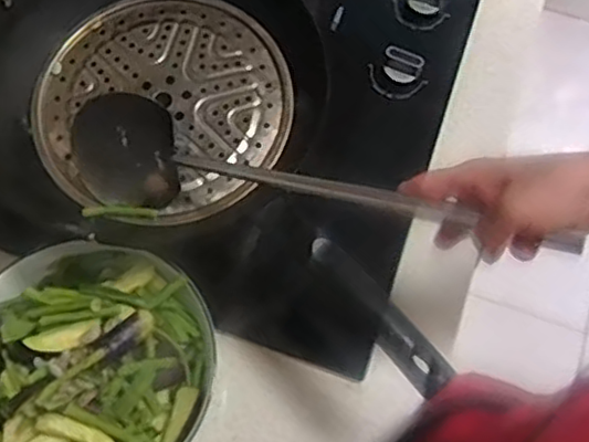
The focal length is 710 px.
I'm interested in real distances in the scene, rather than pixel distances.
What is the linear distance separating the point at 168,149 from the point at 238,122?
93 millimetres

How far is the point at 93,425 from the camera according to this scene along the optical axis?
0.55m

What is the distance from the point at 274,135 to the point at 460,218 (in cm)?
22.2

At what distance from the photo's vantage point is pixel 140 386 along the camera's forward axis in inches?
23.15

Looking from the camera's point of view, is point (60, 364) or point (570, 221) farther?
point (60, 364)

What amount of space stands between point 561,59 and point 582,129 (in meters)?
0.16

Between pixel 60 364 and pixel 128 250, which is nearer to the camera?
pixel 60 364

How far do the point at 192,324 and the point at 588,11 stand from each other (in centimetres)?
131.9

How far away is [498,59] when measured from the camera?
2.598 feet

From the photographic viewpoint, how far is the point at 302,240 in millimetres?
581

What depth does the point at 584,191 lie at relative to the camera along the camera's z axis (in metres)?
0.46

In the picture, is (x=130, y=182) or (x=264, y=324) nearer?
(x=130, y=182)

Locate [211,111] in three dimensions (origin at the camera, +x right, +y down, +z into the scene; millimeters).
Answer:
(-78, -103, 662)

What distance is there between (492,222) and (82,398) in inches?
13.10

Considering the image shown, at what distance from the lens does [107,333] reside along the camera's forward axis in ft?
1.90

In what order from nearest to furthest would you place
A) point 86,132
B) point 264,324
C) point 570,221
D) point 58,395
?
point 570,221 → point 58,395 → point 86,132 → point 264,324

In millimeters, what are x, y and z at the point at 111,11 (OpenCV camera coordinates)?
(-182, -207, 692)

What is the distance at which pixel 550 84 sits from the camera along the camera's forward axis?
5.197 ft

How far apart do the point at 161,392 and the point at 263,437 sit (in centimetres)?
10.3

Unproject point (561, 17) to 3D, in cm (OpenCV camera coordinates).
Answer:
(59.3, -45.3, 156.9)

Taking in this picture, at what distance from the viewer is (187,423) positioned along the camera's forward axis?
23.74 inches

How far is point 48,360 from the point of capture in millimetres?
555

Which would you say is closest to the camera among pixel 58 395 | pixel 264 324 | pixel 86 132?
pixel 58 395
